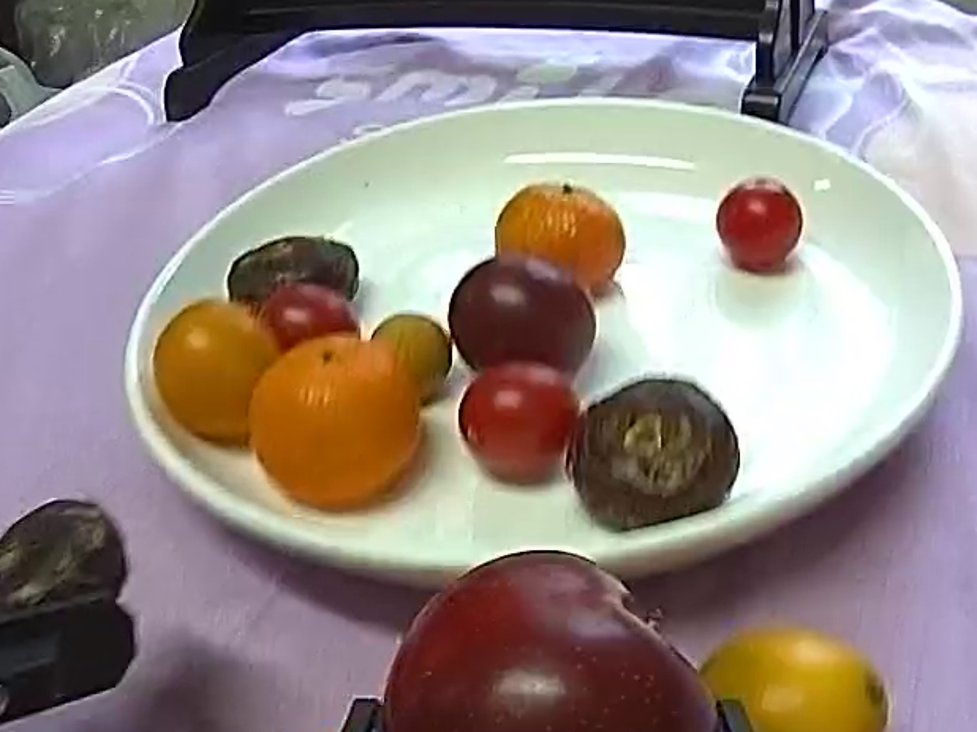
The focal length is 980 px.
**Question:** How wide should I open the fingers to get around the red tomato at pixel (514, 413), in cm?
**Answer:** 3.0

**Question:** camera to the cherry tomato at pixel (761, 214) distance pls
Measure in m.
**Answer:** 0.312

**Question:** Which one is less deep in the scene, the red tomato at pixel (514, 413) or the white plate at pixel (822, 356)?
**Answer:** red tomato

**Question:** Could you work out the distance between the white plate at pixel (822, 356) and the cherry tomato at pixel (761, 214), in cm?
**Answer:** 5.8

